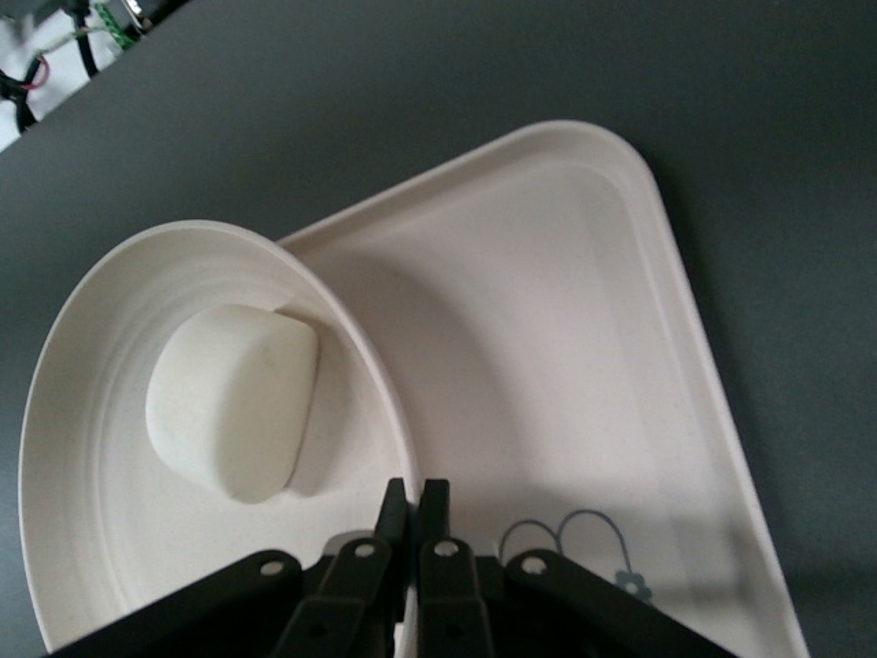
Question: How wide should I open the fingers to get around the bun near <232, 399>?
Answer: 0.056 m

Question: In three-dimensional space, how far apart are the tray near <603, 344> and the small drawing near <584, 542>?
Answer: 0.060 m

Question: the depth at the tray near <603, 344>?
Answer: 0.162 m

